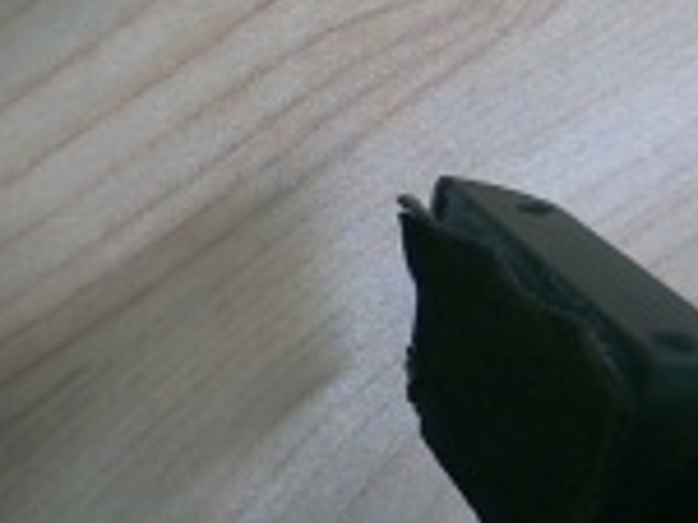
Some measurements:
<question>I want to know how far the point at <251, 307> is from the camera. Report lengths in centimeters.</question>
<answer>About 11.8 cm.</answer>
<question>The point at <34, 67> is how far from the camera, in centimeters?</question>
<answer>About 10.9 cm.</answer>
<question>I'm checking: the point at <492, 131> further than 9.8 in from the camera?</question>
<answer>No.</answer>
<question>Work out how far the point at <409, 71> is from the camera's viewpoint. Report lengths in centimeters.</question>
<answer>About 12.5 cm.</answer>
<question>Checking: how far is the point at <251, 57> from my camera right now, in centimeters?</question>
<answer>About 11.8 cm.</answer>
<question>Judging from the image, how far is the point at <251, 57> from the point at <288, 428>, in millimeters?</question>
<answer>About 44 mm.</answer>
